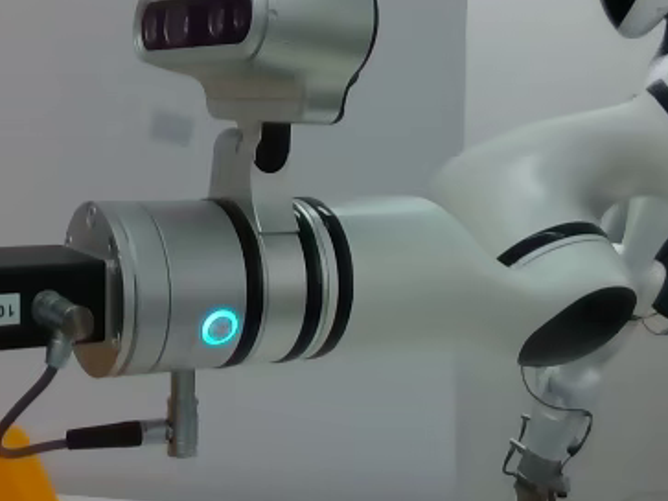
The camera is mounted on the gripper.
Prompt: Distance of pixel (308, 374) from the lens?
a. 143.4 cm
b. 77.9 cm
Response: b

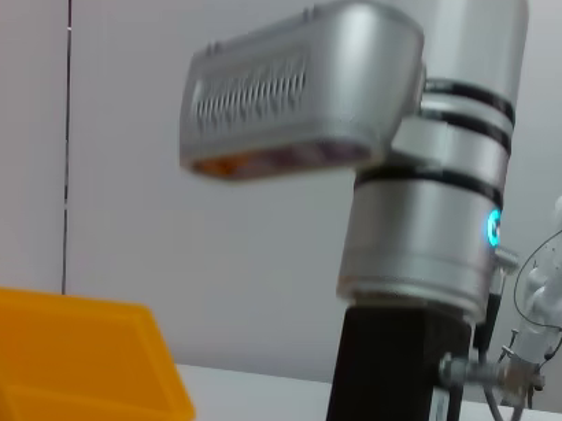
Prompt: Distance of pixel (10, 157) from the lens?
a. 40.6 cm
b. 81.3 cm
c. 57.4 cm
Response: b

